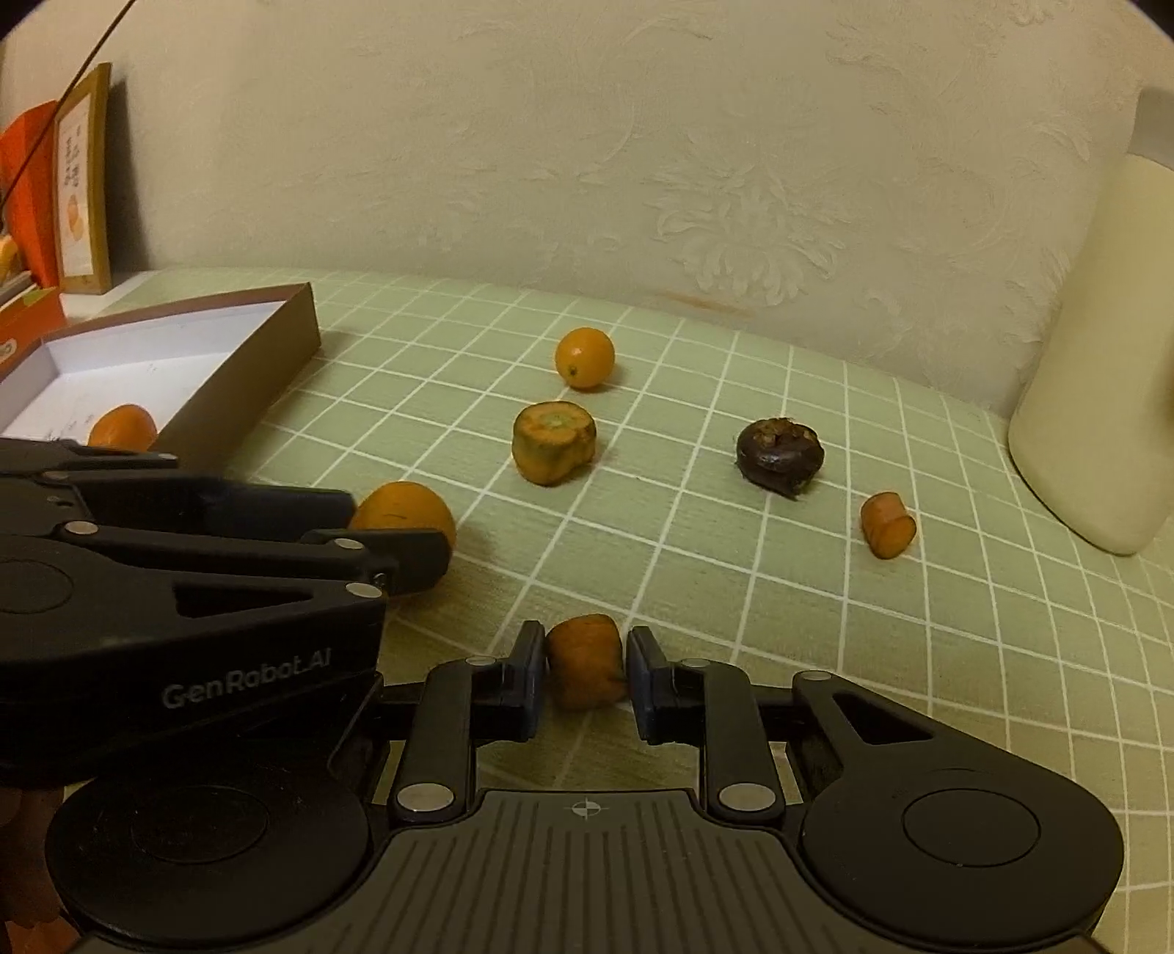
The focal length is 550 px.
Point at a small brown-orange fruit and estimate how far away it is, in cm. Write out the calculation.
Position in the image: (585, 650)
Opposite edges: (578, 616), (590, 708)
Span in the image = √((590 − 578)² + (708 − 616)²) = 93 px
Real span ≈ 2.4 cm
Depth = focal length × real span ÷ span in the image = 550 × 2.4 ÷ 93 = 14.2 cm
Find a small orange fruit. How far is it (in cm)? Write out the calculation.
Position in the image: (585, 356)
Opposite edges: (562, 376), (609, 337)
Span in the image = √((609 − 562)² + (376 − 337)²) = 61 px
Real span ≈ 3.2 cm
Depth = focal length × real span ÷ span in the image = 550 × 3.2 ÷ 61 = 28.9 cm
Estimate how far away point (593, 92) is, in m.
0.30
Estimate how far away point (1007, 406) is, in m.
0.32
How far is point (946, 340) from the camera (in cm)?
31.5
